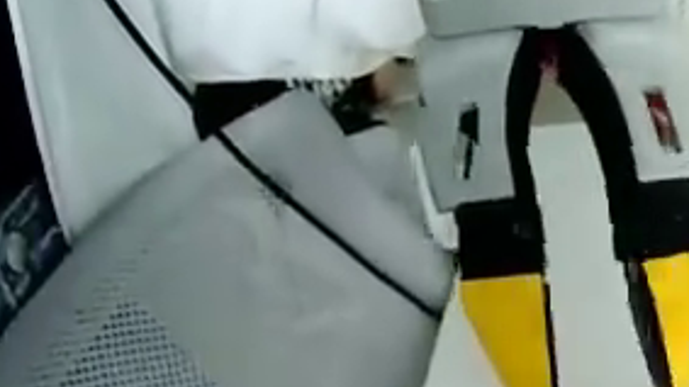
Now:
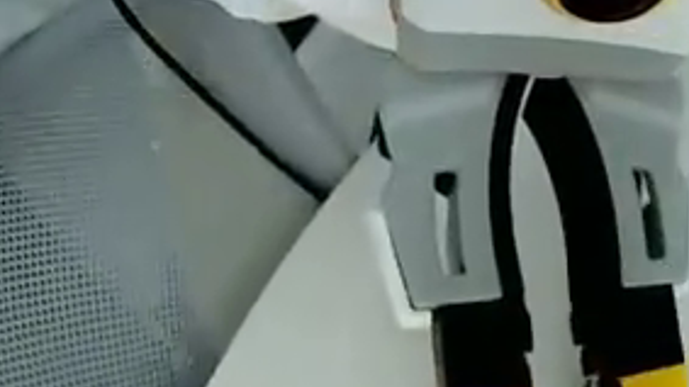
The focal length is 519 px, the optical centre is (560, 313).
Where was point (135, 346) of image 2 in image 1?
out of view
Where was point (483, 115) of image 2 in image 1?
moved
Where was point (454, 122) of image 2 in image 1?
moved
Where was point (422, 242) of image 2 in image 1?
moved
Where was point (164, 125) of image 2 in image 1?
[302, 260]
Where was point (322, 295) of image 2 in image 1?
[486, 384]
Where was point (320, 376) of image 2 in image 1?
out of view
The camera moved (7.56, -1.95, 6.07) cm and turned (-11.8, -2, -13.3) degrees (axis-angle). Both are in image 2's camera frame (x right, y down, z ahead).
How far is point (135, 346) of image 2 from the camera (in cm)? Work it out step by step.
In image 1: out of view, so can't triangulate
Estimated depth ≈ 17.8 cm
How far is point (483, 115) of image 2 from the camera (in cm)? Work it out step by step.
In image 1: it moved, so can't triangulate
Estimated depth ≈ 12.0 cm
